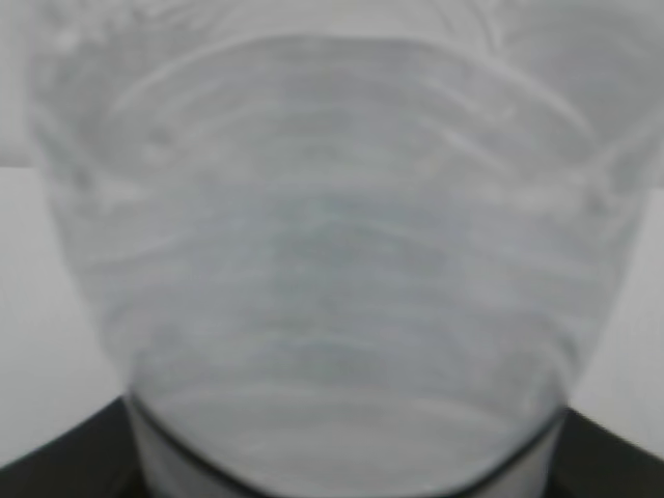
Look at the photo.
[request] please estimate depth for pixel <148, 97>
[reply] 306 mm, roughly.
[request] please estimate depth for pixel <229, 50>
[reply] 309 mm, roughly.
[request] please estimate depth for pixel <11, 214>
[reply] 307 mm, roughly.
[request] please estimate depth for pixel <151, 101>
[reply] 305 mm, roughly.
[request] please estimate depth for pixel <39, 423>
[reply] 189 mm, roughly.
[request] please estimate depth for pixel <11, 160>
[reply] 371 mm, roughly.
